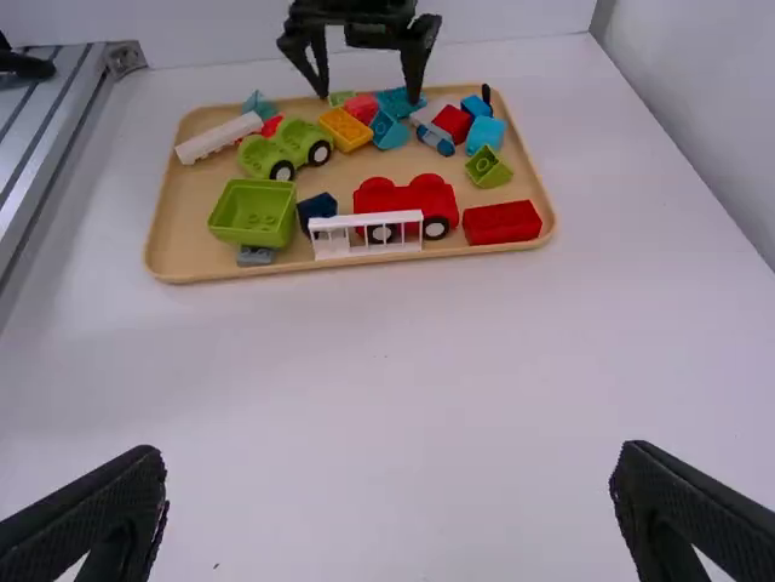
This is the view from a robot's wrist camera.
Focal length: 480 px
Prompt: How far to go forward till I'm level with the red car at (406, 203)? No need to be exact.
Response: ~14 inches

Prompt: So is the red car at (406, 203) left of the fingers, or right of them?
Response: Right

